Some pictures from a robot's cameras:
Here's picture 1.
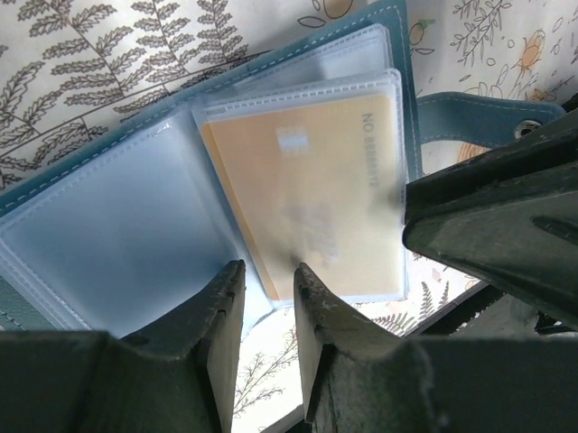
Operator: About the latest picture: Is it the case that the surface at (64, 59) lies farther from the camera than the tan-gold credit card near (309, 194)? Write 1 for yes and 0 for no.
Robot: 0
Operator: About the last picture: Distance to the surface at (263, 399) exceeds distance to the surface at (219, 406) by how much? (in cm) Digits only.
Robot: 12.0
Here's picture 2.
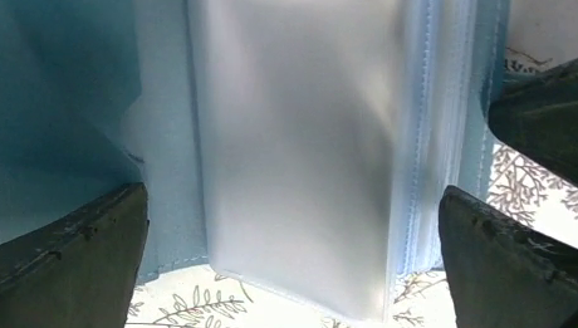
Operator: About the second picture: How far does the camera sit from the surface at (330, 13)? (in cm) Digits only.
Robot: 12.5
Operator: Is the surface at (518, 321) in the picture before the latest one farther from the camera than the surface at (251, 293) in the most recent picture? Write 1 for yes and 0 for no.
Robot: 1
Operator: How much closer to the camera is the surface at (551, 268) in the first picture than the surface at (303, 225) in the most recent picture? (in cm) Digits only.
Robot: 3.5
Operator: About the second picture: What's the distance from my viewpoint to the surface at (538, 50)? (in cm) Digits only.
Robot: 14.4
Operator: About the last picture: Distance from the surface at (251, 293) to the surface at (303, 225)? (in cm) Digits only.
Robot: 4.4
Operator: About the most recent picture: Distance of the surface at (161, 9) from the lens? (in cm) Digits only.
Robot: 13.5
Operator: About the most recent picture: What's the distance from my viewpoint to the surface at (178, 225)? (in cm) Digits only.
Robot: 16.5
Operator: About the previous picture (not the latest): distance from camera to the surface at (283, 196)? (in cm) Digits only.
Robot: 13.0
